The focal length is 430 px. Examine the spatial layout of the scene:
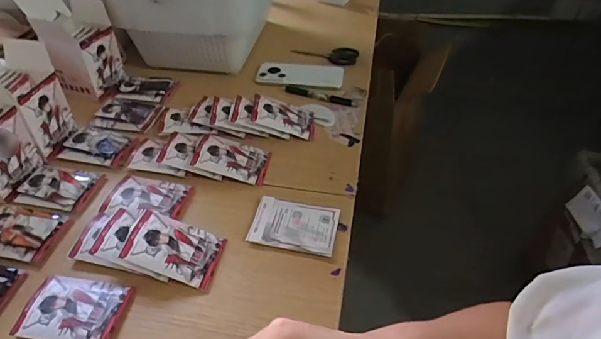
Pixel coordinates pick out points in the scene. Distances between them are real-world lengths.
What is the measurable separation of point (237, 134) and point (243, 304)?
0.291 m

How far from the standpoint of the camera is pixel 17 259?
49.0 cm

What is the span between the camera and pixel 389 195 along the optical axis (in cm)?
175.7

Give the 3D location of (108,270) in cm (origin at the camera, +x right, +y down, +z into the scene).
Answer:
(-22.0, 11.5, 47.9)

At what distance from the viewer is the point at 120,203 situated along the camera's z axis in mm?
548

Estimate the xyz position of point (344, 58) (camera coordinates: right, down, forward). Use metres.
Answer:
(0.088, -0.225, 0.872)

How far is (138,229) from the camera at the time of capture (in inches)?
18.93

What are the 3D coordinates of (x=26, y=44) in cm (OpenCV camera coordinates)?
(-39.8, -18.2, 60.3)

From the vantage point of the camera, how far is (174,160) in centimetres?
59.2

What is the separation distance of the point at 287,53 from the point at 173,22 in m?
0.271

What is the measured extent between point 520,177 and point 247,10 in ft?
4.767

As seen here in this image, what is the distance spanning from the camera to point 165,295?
463mm

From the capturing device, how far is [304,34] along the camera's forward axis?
98.4cm

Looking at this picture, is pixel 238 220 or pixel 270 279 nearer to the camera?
pixel 270 279

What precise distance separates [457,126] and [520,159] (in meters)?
0.325

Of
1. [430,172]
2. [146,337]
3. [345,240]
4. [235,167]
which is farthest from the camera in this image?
[430,172]

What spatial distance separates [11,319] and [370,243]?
4.242ft

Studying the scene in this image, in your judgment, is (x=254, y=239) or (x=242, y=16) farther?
(x=242, y=16)

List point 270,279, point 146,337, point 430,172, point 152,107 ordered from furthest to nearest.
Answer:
point 430,172, point 152,107, point 270,279, point 146,337

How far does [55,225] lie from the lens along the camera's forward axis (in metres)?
0.520

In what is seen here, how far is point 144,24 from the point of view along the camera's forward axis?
0.736m

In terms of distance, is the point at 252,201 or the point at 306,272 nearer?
the point at 306,272

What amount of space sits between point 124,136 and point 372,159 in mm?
1162
